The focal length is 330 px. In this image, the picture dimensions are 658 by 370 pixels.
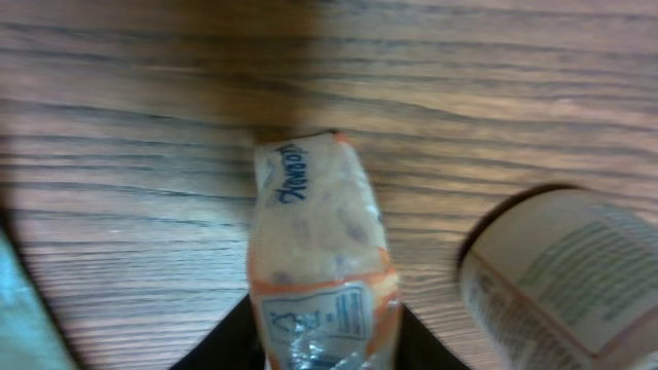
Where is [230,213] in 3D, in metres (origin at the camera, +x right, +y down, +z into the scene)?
(-0.029, 0.009, 0.101)

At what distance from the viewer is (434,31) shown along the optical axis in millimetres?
86

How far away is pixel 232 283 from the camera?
11.6cm

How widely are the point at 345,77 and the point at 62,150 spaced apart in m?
0.074

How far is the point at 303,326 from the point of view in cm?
6.7

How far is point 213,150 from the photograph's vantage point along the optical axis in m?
0.091

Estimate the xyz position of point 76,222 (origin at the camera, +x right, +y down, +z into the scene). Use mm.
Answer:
(-71, 11, 93)

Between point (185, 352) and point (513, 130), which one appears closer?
point (513, 130)

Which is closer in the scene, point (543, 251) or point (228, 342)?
point (228, 342)

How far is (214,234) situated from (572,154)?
0.125 meters

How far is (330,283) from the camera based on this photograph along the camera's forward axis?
6.7cm

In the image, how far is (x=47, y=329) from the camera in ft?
0.343

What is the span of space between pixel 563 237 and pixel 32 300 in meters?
0.161

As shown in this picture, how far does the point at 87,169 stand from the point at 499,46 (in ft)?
0.377

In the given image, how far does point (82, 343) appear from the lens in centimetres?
11.7

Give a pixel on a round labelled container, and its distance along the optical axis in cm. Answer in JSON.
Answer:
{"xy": [560, 278], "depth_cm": 9.4}

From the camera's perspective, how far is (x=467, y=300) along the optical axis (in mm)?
126
